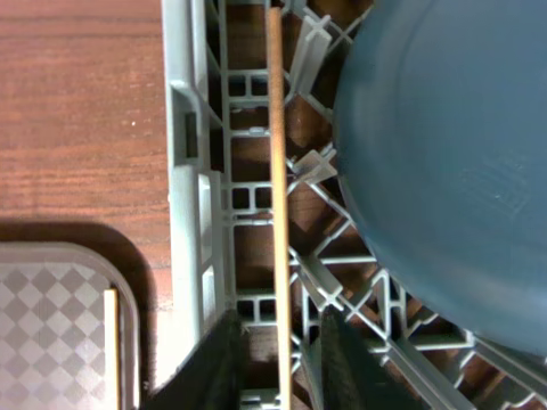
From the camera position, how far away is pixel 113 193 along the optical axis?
0.233m

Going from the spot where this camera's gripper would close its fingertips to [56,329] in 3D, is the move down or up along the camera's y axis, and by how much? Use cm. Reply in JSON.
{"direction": "down", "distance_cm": 4.4}

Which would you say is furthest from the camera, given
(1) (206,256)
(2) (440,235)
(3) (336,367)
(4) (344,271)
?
(4) (344,271)

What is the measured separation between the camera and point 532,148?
4.75 inches

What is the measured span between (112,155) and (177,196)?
0.121 m

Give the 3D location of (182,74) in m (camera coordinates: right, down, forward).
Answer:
(-0.034, -0.048, 0.136)

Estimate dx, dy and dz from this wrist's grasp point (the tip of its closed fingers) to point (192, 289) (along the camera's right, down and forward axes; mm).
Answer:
(-29, -4, 40)

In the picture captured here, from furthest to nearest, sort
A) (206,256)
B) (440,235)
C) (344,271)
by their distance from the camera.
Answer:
1. (344,271)
2. (206,256)
3. (440,235)

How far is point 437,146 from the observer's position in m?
0.134

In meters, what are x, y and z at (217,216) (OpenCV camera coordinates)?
(-0.028, 0.006, 0.183)

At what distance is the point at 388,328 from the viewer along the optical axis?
22.2 cm

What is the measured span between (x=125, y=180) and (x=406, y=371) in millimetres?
205

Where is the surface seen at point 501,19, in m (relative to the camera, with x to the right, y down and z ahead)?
(0.079, -0.064, 0.126)

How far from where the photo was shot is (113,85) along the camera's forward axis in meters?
0.232

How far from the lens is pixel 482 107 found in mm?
127

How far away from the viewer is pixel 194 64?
140 millimetres

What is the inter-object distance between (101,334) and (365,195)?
0.186 meters

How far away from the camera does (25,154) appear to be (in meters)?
0.231

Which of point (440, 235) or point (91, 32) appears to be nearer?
point (440, 235)

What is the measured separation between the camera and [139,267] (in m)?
0.234

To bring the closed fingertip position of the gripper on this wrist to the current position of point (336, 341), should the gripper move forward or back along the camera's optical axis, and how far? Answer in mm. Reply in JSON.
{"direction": "back", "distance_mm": 21}

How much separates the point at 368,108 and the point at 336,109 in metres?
0.025

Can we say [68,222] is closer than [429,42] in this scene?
No

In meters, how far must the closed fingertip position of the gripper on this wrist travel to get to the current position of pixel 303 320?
0.132

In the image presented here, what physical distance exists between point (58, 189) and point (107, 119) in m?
0.054

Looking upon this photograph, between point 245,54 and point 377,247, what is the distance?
14.5 centimetres
